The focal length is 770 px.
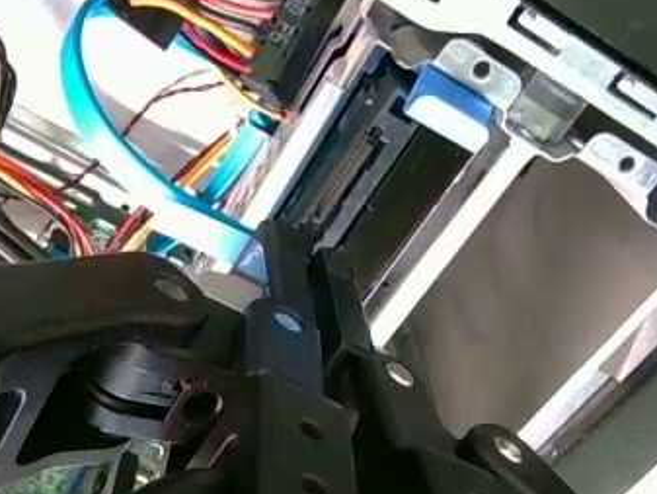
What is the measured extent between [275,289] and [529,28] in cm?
6.3

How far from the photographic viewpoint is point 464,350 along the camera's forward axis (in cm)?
28.1

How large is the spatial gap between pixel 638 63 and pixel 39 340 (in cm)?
10.9

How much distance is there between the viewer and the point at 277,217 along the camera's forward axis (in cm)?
17.6

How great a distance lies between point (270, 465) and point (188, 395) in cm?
3.1

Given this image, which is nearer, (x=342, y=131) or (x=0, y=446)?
(x=0, y=446)

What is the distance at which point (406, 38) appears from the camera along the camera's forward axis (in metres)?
0.159

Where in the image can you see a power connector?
(295, 38)

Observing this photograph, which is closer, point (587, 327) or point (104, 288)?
point (104, 288)

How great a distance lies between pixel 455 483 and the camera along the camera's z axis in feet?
0.317

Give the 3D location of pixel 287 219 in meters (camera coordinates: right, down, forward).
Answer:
(-0.010, -0.006, 0.175)

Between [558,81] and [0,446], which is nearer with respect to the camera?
[0,446]

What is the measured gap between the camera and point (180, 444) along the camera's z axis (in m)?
0.106

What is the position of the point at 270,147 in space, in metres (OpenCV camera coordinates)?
(-0.016, -0.026, 0.204)

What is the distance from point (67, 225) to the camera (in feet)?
0.811

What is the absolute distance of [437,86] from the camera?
15.4cm

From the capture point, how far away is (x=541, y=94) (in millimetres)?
160

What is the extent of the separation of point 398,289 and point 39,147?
0.200 m
